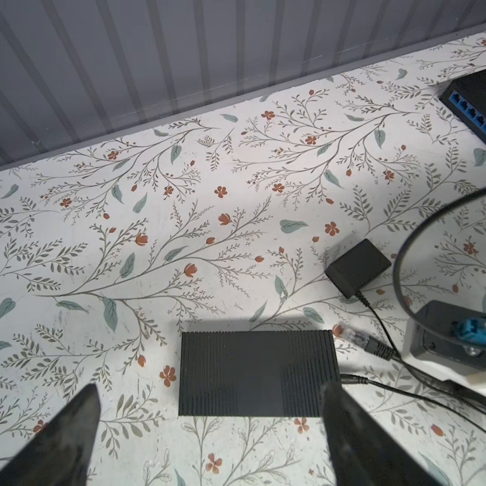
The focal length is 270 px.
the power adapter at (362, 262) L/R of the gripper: right
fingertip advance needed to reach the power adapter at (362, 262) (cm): 17.5
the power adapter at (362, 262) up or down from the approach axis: down
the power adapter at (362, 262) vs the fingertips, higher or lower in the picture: higher
